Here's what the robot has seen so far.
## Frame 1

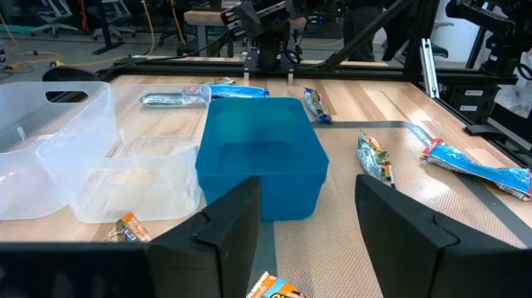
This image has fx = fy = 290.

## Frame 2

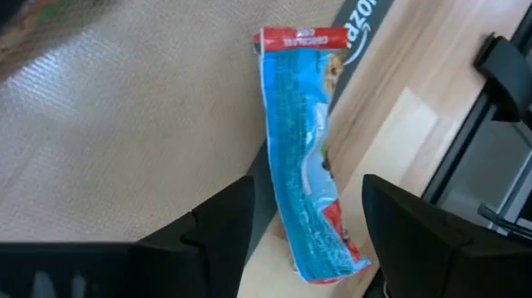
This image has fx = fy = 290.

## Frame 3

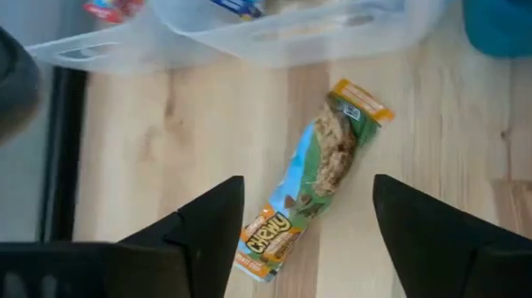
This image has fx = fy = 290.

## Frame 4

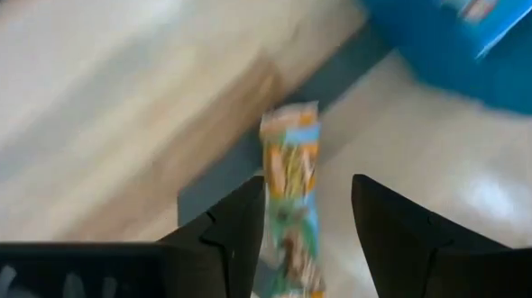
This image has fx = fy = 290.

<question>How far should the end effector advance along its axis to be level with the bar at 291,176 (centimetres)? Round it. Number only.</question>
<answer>6</answer>
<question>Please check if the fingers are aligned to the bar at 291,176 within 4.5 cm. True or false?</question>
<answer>True.</answer>
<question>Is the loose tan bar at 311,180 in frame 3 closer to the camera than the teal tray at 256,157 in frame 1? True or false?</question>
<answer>True.</answer>
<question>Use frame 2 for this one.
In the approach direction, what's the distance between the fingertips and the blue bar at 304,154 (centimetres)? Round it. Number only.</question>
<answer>2</answer>
